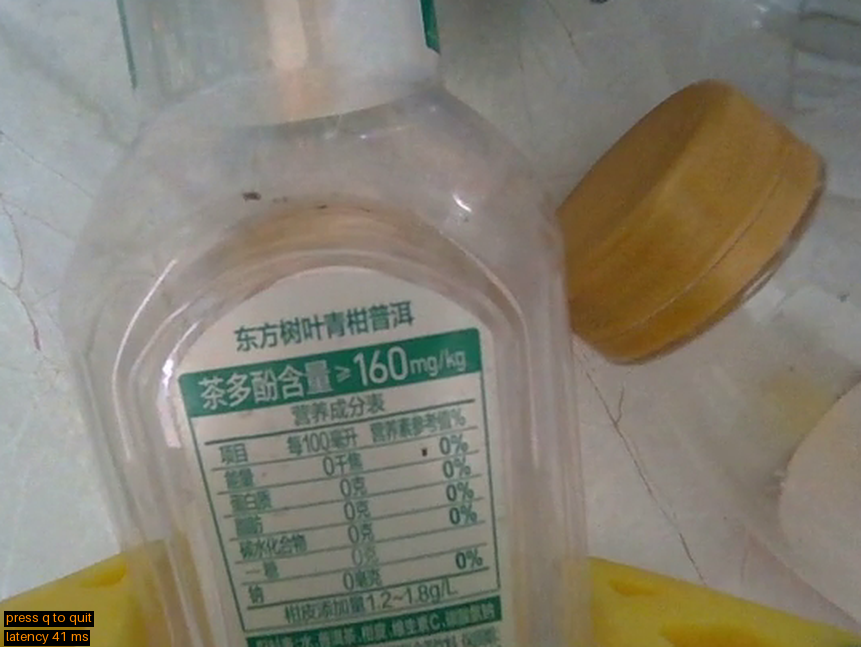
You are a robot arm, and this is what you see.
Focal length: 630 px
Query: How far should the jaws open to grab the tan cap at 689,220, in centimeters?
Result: Roughly 3.7 cm.
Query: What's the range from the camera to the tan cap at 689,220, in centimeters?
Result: Roughly 7.8 cm.
